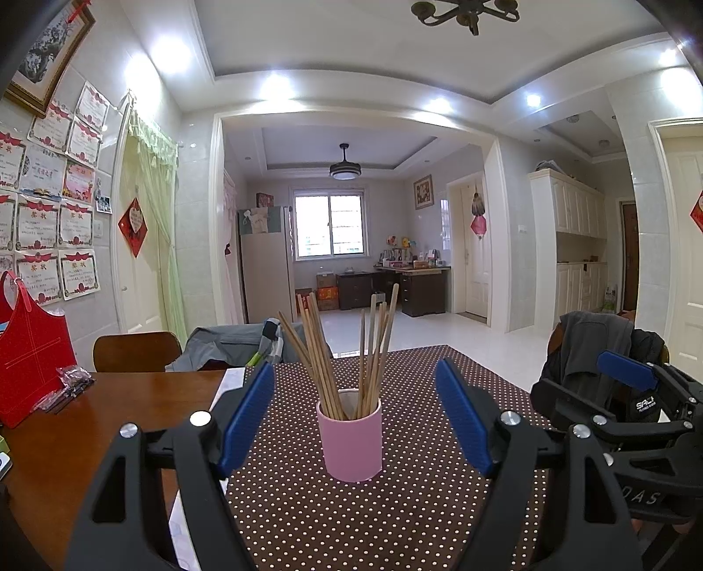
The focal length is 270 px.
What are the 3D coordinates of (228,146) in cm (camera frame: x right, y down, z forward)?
(-152.7, -180.7, 267.3)

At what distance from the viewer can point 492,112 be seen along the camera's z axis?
2.186m

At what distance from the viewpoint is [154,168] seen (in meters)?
1.387

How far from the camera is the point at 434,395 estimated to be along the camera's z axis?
0.503 metres

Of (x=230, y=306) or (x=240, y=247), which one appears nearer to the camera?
(x=230, y=306)

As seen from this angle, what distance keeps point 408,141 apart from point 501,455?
166.21 inches

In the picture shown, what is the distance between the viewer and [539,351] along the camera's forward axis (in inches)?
86.58

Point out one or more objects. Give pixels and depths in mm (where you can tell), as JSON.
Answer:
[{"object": "pink cup", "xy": [350, 442], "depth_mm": 282}, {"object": "chair", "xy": [135, 351], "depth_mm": 724}, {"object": "red bag", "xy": [31, 356]}, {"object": "small plastic packet", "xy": [66, 387]}, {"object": "brown polka-dot tablecloth", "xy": [395, 504], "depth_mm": 246}]

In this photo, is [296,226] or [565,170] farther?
[296,226]

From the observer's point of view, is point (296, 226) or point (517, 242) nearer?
point (517, 242)

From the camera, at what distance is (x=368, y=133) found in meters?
3.277

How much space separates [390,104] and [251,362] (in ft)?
8.804

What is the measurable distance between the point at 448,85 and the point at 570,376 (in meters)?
2.681

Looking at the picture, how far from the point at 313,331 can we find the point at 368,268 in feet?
16.184

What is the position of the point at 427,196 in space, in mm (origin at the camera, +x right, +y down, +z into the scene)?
(1298, -1737, 4453)

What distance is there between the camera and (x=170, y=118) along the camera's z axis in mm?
1497

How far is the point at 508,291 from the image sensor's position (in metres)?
2.827

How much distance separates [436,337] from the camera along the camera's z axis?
9.721 feet
